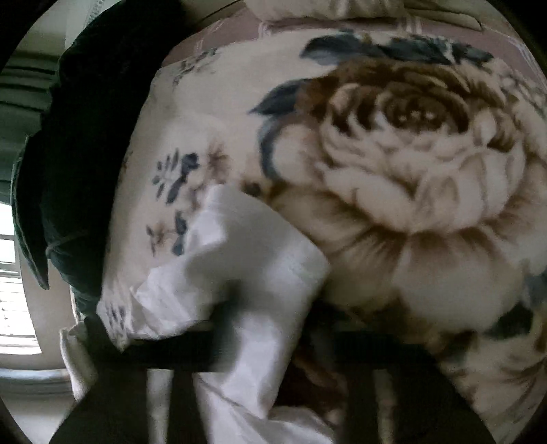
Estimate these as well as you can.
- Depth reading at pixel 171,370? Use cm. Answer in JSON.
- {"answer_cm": 5.3}
